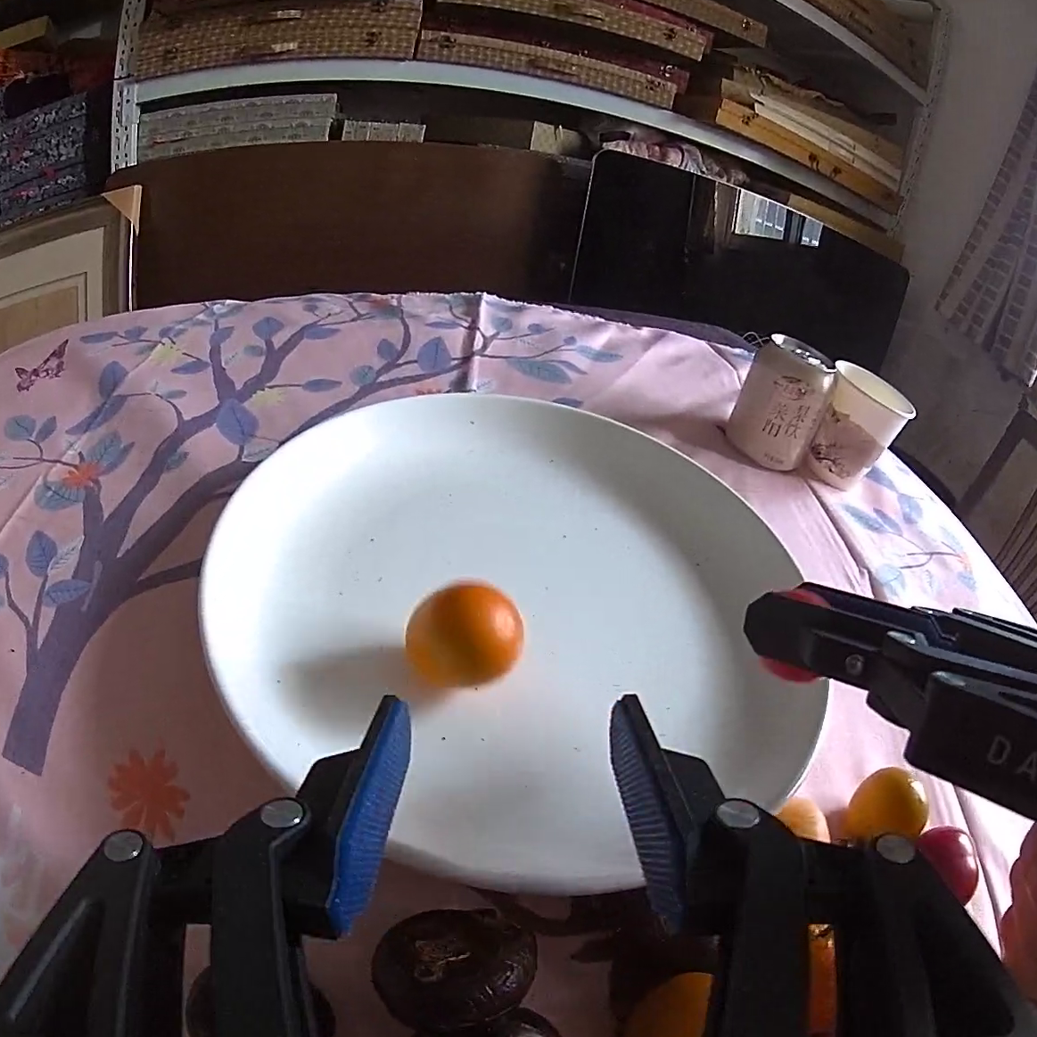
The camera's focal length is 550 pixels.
the depth at the orange at (464, 634)? I need it in mm. Answer in a sentence. The camera is separated from the orange at (464, 634) by 171mm.
how wide the orange at (464, 634) is? I need it in mm. Answer in a sentence. The orange at (464, 634) is roughly 39mm across.
Seen from the camera, which is farther off, the red cherry tomato at (944, 847) or the white plate? Answer in a sentence. Between the red cherry tomato at (944, 847) and the white plate, the more distant from the lens is the white plate.
